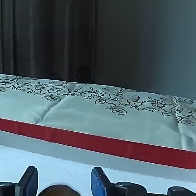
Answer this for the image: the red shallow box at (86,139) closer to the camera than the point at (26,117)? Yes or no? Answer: yes
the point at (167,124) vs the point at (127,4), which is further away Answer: point at (127,4)
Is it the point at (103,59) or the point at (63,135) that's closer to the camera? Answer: point at (63,135)
